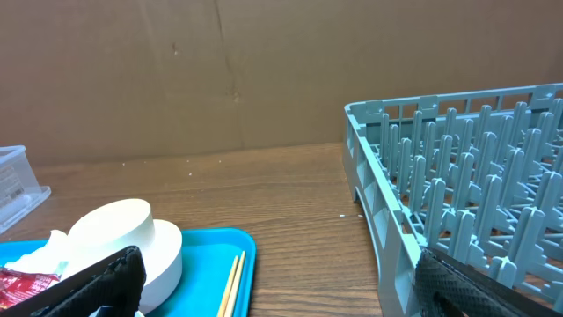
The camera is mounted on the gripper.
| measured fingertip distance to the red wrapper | 14.8 in |
